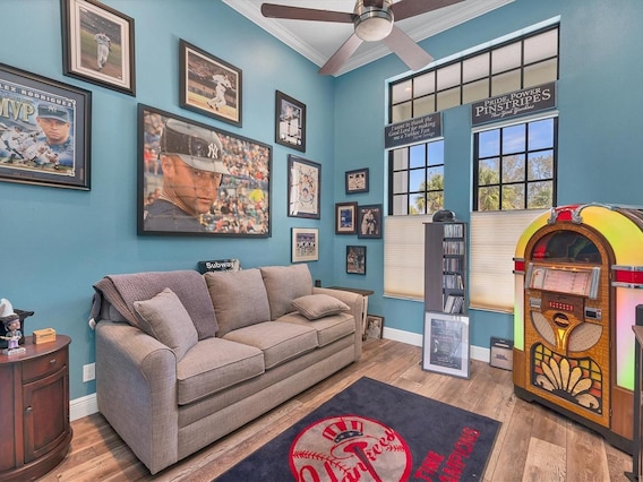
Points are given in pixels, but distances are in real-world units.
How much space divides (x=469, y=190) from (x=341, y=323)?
1.99 meters

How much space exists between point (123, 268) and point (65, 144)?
96 centimetres

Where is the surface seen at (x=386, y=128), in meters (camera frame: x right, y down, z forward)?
(0.84, -1.45, 3.89)

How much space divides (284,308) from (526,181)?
2.76 m

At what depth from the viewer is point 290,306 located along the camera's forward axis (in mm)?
3052

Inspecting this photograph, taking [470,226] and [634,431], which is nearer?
[634,431]

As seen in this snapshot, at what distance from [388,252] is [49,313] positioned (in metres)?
3.32

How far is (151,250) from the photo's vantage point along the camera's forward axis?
254 cm

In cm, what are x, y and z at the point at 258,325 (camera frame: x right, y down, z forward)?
(-55, 74, 265)

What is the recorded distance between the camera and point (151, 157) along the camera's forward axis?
8.23 ft

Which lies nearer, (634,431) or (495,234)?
(634,431)

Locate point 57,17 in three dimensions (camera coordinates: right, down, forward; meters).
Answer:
(-1.79, -1.51, 2.05)

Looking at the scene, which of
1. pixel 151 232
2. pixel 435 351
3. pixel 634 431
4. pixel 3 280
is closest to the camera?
pixel 634 431

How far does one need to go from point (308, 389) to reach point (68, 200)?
2.32 metres

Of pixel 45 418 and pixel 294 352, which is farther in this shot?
pixel 294 352

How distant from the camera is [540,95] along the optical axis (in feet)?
9.32

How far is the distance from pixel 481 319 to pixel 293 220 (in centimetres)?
243

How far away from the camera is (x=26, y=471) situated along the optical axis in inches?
61.1

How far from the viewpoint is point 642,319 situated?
59.0 inches

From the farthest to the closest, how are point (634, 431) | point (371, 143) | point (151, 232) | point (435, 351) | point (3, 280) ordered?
point (371, 143), point (435, 351), point (151, 232), point (3, 280), point (634, 431)

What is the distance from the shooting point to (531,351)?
234 cm

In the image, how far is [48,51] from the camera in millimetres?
2019

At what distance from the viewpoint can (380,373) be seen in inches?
113
